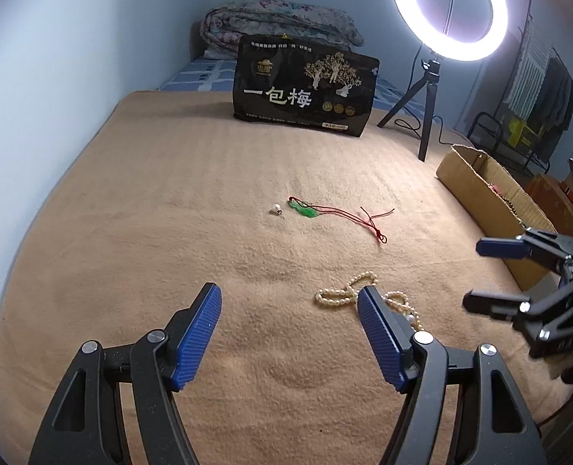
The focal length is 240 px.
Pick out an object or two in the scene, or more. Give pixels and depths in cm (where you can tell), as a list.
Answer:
- small pearl earring (276, 210): 24.0 cm
- cardboard box (484, 181)
- tripod (430, 107): 36.2 cm
- blanket (167, 213): 21.7 cm
- pearl necklace (345, 290)
- red cord (345, 214)

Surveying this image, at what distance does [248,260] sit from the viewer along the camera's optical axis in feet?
0.65

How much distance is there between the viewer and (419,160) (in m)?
0.39

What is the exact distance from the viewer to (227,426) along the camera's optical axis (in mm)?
114

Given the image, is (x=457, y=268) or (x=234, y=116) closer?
(x=457, y=268)

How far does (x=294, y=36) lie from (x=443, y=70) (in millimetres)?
1410

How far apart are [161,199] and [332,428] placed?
0.828 feet

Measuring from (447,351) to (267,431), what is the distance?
0.12 meters

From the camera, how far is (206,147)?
0.991 ft

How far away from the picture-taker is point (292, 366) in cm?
14.8

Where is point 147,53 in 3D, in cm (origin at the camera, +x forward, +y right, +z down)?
(41.9, -35.6, -45.3)

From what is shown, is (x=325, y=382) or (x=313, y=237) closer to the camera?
(x=325, y=382)

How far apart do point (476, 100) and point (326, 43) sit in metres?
1.76

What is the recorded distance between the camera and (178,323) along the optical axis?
0.265 ft

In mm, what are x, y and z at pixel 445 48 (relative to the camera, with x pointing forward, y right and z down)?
(277, 293, -333)

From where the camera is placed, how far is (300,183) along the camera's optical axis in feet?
0.91

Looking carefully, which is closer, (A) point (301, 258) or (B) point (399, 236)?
(A) point (301, 258)

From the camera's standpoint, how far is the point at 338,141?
374 mm
